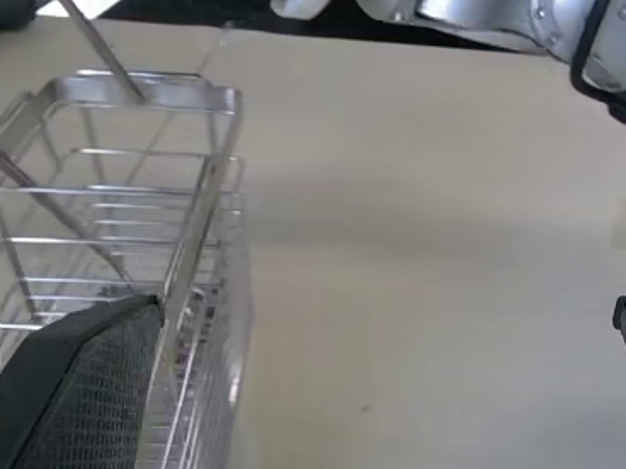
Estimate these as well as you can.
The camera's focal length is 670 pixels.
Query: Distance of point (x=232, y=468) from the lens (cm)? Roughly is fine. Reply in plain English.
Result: From where the picture was taken, point (x=232, y=468) is about 29cm away.
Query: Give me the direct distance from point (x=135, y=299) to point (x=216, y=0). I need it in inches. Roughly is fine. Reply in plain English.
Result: Point (x=135, y=299) and point (x=216, y=0) sit about 6in from each other.
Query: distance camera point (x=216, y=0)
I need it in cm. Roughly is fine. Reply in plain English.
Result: Measured from the camera, point (x=216, y=0) is 21cm away.
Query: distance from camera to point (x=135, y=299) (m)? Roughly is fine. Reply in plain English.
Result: Measured from the camera, point (x=135, y=299) is 0.10m away.
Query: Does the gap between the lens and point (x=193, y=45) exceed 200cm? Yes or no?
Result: no
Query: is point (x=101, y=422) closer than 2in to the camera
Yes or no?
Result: no
